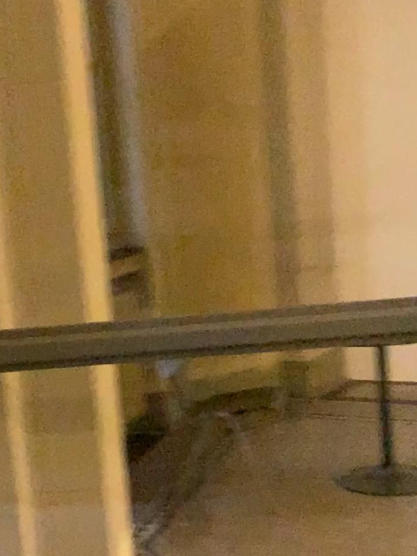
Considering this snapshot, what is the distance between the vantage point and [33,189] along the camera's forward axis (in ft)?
7.80

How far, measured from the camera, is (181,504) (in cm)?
415

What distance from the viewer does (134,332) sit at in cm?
183

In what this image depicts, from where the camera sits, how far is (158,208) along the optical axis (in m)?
1.83

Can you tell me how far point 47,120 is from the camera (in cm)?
235

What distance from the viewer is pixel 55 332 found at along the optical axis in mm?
1819

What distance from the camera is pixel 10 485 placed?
2.33 metres
